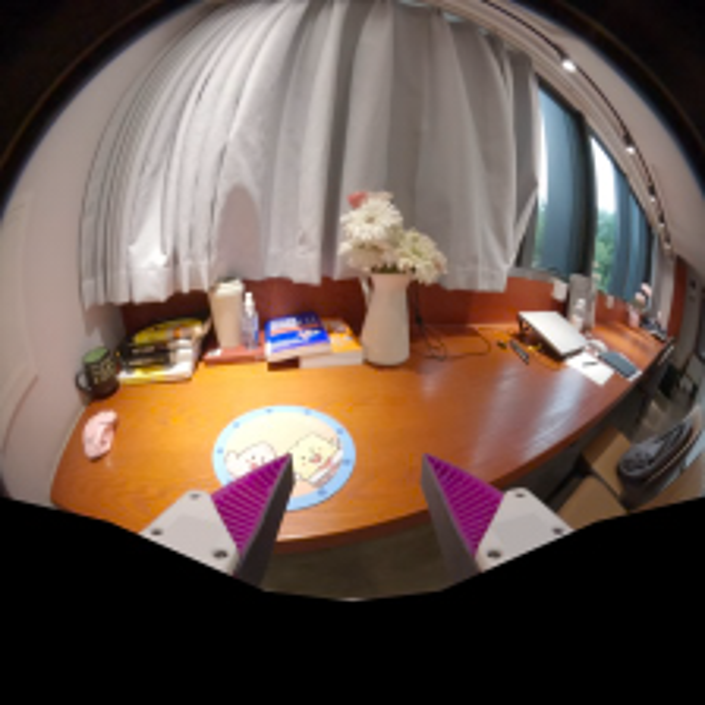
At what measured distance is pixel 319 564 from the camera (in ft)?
2.732

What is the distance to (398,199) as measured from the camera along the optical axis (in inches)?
27.19

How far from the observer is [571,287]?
914 mm

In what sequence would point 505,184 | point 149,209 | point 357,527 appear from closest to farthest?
point 357,527 < point 149,209 < point 505,184

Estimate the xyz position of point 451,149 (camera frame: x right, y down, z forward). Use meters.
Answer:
(0.269, -0.553, 0.562)

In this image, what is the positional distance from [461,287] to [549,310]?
0.729m

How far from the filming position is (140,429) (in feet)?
1.227

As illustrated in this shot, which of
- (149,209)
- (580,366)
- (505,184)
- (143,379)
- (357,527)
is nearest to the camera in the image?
(357,527)

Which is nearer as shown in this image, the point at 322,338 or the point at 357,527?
the point at 357,527

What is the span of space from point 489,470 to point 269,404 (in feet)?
1.321

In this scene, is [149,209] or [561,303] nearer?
[149,209]

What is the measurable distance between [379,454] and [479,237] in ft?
2.104

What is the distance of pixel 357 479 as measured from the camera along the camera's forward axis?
0.353 meters

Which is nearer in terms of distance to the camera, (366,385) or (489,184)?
(366,385)

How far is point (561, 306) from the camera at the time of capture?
1091 mm

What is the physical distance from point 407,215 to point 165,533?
830mm

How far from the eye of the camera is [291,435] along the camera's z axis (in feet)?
1.385

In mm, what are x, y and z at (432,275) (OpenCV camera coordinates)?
(157, -150, 513)

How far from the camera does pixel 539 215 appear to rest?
2.972 ft

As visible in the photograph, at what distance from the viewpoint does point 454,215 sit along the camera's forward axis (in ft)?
2.063

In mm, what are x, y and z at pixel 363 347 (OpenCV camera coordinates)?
(25, -9, 661)

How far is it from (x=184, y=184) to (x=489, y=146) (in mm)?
842

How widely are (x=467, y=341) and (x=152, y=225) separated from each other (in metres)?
0.909
